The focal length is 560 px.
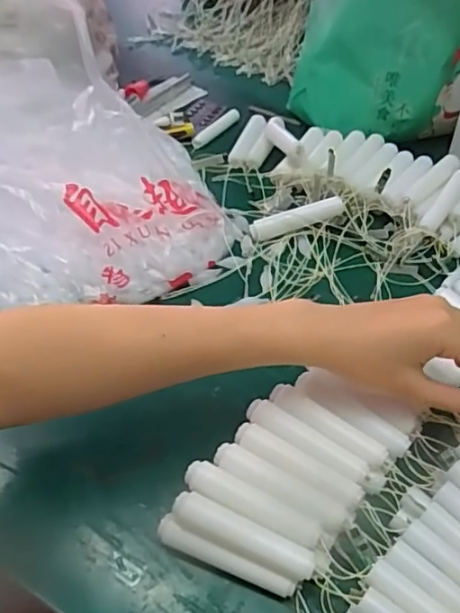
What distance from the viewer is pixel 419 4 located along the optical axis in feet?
1.789

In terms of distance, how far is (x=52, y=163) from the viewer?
0.524 meters

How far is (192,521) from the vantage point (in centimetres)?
32.7

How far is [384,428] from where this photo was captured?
1.182 feet

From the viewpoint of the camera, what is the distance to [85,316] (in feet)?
1.108

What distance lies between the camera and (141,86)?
30.24 inches

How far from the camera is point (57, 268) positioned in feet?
1.630

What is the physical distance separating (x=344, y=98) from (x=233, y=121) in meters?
0.145

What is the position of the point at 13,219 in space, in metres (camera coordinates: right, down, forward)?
(-0.169, -0.065, 0.512)

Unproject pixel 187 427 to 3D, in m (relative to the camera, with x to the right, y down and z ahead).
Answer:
(-0.029, 0.090, 0.413)

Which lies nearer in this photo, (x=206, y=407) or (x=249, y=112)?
(x=206, y=407)

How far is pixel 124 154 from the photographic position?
52.5cm

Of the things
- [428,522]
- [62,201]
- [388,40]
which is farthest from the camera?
[388,40]

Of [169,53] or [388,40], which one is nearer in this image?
[388,40]

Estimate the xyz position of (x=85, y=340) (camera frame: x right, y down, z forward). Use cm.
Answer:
(-7.8, 2.2, 33.4)

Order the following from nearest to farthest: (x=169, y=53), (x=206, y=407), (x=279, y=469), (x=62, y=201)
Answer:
(x=279, y=469)
(x=206, y=407)
(x=62, y=201)
(x=169, y=53)

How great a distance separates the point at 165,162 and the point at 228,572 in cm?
37.2

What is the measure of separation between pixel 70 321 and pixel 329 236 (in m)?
0.290

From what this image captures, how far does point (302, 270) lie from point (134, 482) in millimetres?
246

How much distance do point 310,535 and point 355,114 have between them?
0.484 meters

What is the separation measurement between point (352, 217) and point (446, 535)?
1.073ft

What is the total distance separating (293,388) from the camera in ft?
1.276

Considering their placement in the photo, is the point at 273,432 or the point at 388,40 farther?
the point at 388,40
